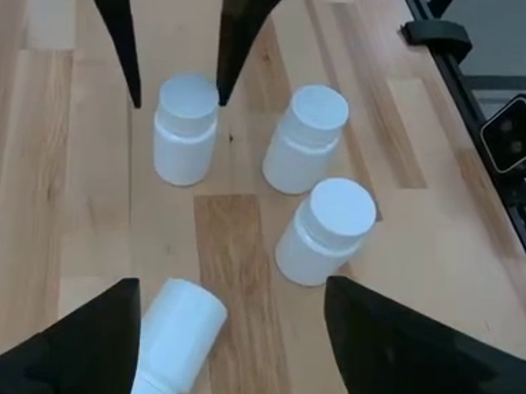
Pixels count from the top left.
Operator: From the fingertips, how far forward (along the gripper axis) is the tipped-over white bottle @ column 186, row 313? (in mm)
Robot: 103 millimeters
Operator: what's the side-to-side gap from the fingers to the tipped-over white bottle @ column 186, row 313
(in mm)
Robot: left: 16 millimeters
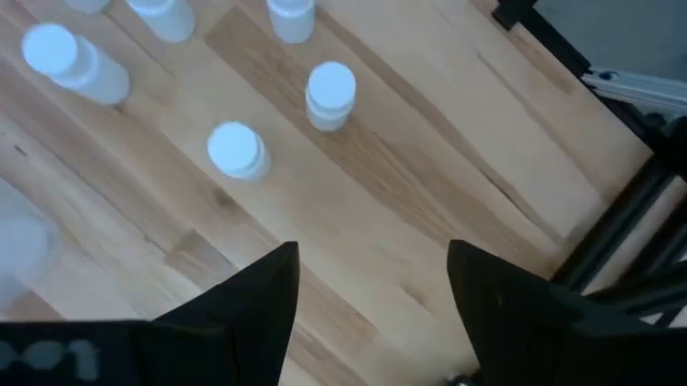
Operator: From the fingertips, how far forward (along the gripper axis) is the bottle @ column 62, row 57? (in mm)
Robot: 164 millimeters
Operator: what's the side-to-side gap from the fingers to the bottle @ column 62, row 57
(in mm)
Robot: left: 210 millimeters
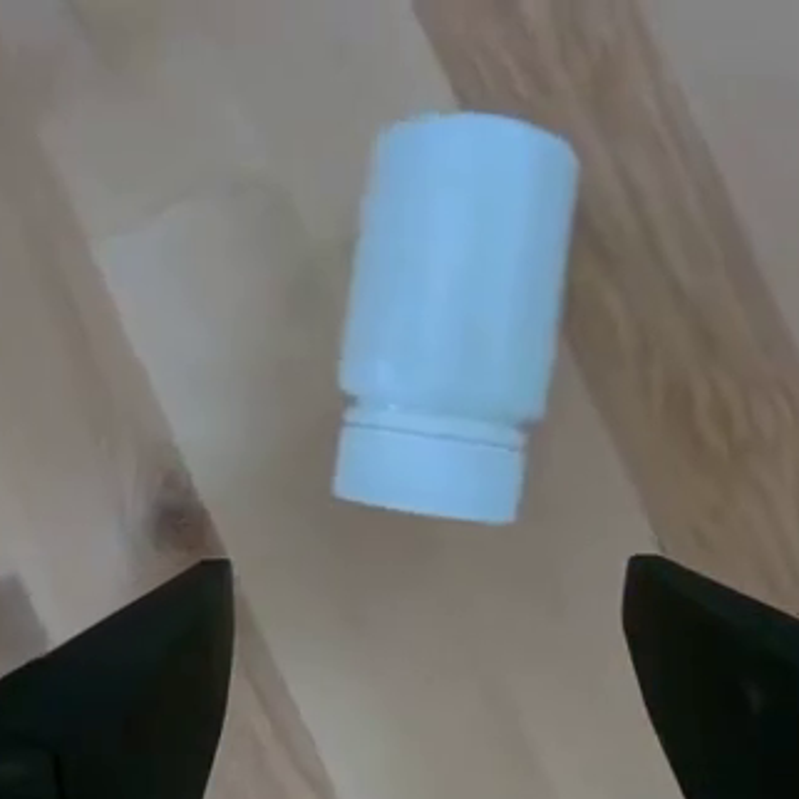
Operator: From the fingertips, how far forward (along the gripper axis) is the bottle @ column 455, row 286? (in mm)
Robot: 43 millimeters
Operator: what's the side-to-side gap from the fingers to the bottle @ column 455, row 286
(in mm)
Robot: right: 5 millimeters
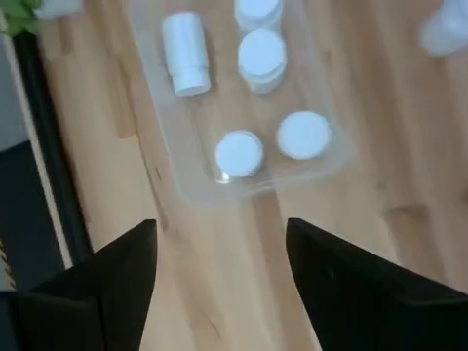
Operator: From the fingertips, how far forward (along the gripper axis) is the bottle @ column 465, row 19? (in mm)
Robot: 149 millimeters
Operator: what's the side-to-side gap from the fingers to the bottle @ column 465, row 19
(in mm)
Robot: right: 179 millimeters
